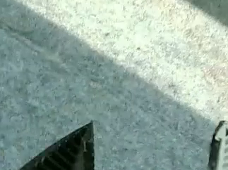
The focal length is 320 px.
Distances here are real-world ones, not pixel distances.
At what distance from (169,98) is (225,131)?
0.593 feet

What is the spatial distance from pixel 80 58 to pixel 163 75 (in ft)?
0.263

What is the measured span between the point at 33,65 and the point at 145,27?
108 millimetres

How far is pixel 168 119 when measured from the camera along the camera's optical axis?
300mm

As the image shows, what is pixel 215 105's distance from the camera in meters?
0.307

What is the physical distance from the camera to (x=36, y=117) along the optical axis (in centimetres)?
28.2

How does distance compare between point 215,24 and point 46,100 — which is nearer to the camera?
point 46,100

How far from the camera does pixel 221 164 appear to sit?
0.102 m

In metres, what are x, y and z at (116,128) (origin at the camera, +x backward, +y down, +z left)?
(-0.292, 0.040, -0.003)

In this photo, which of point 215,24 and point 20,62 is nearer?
point 20,62

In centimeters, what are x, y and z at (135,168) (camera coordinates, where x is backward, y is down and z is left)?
(-29.5, 7.8, -2.0)

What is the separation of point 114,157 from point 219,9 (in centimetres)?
17.5

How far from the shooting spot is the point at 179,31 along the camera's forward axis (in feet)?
0.998

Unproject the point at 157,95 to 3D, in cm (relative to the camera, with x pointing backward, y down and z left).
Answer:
(-29.9, 1.0, -4.0)

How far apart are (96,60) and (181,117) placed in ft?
0.316

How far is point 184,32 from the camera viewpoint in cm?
30.5

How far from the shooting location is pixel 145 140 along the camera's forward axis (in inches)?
11.65

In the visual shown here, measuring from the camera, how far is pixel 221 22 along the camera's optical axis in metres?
0.311

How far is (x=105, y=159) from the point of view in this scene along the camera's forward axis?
0.290 meters

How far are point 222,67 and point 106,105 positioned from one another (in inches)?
4.69
